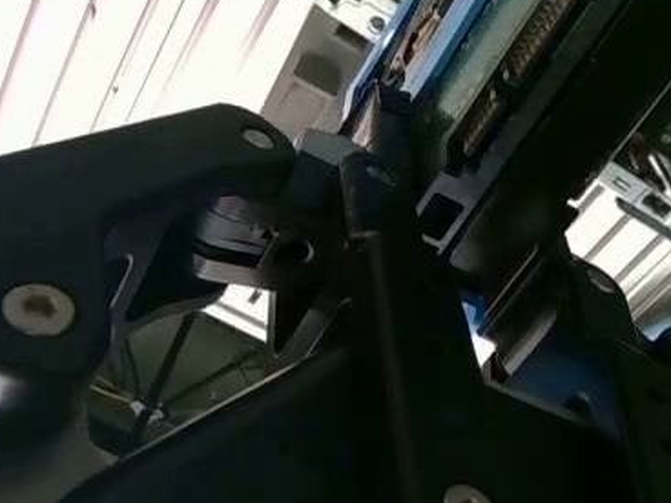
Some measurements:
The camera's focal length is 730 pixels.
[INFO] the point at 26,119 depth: 65.2 centimeters
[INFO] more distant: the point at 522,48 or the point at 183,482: the point at 522,48
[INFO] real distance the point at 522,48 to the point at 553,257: 3.7 centimeters
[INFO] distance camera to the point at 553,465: 8.3 centimeters
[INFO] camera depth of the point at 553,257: 12.7 centimeters
